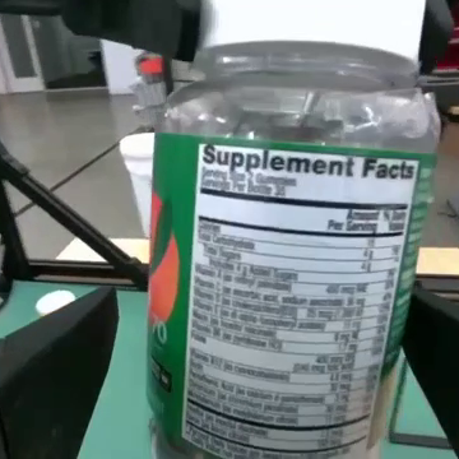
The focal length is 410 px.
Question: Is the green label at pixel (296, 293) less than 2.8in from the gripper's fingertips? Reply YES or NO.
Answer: YES

